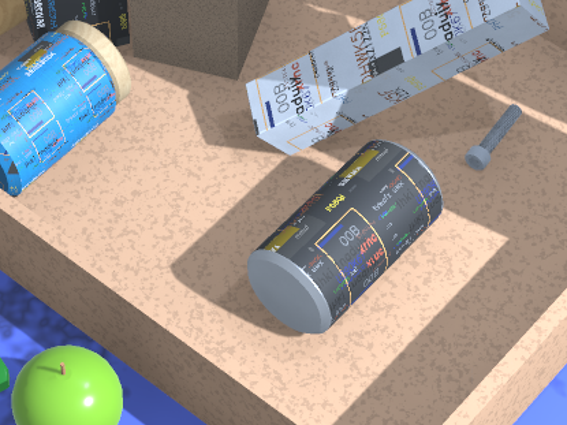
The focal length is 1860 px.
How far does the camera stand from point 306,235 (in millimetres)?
1125

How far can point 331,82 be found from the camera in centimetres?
119.2

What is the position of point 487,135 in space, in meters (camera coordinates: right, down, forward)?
(0.136, -0.051, 1.248)

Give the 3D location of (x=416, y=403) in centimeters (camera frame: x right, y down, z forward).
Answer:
(8.0, 11.6, 113.3)

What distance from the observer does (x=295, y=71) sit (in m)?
1.210

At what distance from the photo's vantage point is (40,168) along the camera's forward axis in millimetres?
1195

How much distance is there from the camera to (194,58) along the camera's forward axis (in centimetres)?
127.9

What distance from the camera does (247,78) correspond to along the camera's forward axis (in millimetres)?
1287

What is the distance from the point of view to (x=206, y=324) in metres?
1.164

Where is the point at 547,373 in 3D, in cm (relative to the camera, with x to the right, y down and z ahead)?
(15.9, 9.7, 112.9)

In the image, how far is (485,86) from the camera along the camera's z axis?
4.222 ft

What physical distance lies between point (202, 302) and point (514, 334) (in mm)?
196

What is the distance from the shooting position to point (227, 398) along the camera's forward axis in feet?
3.540
